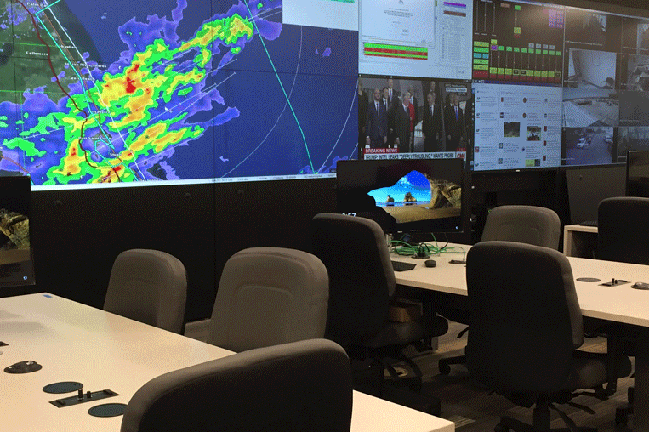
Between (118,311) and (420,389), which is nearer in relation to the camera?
(118,311)

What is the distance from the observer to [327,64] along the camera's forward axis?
6.06 m

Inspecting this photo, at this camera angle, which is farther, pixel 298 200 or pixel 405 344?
pixel 298 200

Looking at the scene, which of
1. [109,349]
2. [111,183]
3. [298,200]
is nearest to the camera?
[109,349]

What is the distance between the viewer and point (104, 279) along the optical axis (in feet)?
16.6

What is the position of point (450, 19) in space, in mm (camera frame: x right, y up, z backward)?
(1084, 1697, -6889)

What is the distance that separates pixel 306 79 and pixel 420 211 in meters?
1.83

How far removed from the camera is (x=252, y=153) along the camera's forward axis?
18.6 ft

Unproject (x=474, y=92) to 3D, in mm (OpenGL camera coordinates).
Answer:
(1334, 1103, -7116)

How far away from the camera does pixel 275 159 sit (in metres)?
5.81

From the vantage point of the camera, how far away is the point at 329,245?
3943 mm

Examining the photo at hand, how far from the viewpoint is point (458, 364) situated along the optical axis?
469 centimetres

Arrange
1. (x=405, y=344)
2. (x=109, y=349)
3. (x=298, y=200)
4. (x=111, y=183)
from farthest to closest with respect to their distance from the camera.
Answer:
1. (x=298, y=200)
2. (x=111, y=183)
3. (x=405, y=344)
4. (x=109, y=349)

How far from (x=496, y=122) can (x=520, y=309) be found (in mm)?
4500

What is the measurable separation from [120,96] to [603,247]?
331cm

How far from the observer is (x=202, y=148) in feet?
17.7

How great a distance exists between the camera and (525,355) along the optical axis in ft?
10.1

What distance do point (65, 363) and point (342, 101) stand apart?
420 centimetres

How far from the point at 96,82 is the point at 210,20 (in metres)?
0.95

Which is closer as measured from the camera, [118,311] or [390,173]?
[118,311]

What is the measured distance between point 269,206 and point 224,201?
0.39 meters

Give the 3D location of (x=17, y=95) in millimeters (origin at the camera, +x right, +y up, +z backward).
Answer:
(-1795, 703, -4584)

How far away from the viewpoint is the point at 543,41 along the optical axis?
25.2 feet
